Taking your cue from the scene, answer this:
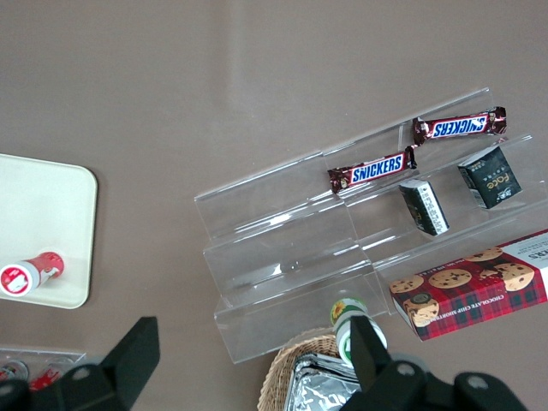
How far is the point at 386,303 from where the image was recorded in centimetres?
43.9

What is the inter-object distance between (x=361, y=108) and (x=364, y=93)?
0.024 metres

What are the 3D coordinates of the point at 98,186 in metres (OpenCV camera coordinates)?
(-0.310, -0.029, 0.584)

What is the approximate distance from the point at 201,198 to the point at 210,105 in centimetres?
15.6

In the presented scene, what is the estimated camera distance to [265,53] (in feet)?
1.824

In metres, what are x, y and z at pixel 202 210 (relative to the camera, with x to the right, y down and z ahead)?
(-0.132, 0.012, 0.585)

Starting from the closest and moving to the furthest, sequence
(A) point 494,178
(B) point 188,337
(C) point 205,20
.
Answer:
(A) point 494,178, (C) point 205,20, (B) point 188,337

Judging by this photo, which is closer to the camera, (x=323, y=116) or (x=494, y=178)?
(x=494, y=178)

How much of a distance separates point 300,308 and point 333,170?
220 mm

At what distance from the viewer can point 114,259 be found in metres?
0.601

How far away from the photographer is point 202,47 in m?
0.556

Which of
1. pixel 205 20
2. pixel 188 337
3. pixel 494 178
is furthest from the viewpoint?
pixel 188 337

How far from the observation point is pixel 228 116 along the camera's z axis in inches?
22.40

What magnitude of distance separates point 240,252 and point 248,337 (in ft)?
0.454

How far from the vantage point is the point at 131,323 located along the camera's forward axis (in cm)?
61.5

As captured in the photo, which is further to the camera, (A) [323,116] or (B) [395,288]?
(A) [323,116]

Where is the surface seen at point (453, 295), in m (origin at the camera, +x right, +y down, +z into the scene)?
(0.193, 0.103, 0.378)

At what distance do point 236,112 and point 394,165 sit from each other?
26.8cm

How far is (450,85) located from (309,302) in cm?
42.2

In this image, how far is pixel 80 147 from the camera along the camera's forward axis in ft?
1.900

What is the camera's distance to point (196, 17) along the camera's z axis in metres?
0.550

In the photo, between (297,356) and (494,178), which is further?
(297,356)

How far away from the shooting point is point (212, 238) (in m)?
0.590
